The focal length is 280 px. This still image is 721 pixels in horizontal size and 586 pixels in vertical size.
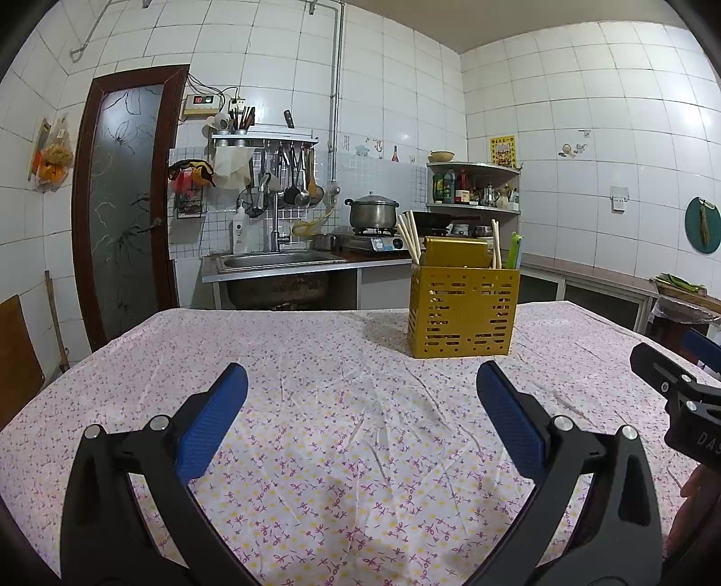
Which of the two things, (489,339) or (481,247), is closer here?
(489,339)

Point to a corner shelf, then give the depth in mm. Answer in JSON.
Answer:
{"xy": [474, 185], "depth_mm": 1956}

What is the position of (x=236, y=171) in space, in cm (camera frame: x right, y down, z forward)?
(-59.5, -56.3, 117.0)

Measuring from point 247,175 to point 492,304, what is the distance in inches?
49.76

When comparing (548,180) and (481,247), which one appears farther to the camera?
(548,180)

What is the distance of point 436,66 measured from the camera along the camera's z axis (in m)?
1.813

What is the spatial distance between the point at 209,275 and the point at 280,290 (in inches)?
11.61

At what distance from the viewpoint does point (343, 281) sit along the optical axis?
3.999ft

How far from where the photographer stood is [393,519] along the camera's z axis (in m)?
0.139

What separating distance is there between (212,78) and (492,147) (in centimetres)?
213.2

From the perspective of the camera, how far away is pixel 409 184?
192.6cm

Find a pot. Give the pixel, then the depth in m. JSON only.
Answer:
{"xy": [371, 212], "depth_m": 1.359}

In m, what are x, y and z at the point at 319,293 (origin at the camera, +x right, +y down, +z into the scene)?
(-0.169, 0.025, 1.164)

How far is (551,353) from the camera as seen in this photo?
35.8 centimetres

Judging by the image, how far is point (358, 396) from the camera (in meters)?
0.288

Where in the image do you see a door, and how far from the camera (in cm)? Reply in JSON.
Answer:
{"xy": [127, 202], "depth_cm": 102.2}

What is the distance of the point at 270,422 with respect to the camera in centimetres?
23.6

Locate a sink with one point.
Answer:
[275, 261]

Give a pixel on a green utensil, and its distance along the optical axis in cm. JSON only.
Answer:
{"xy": [514, 251], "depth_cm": 35.3}

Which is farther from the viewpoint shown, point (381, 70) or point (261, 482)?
point (381, 70)

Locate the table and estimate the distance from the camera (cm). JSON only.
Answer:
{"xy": [315, 450], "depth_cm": 20.7}

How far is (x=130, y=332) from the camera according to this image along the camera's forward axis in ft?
1.236

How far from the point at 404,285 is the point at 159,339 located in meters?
1.148
